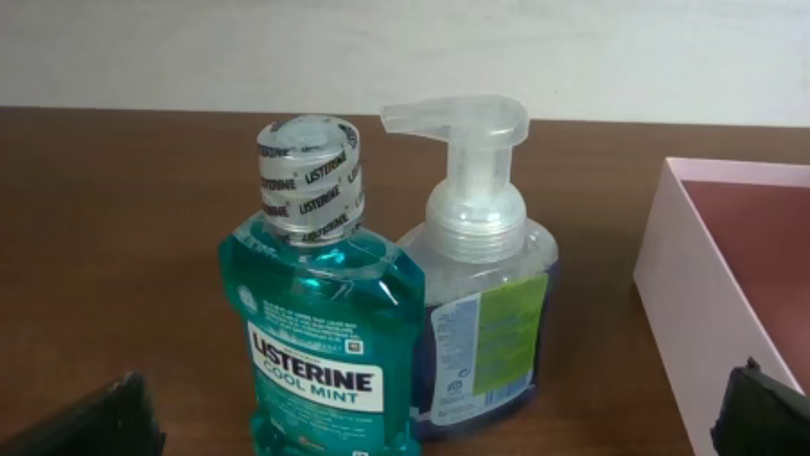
which way from the pump soap bottle at (484,250) is the gripper in the image, left or right? Left
Horizontally in the image, which side of the teal mouthwash bottle at (324,284) is the gripper on? Right
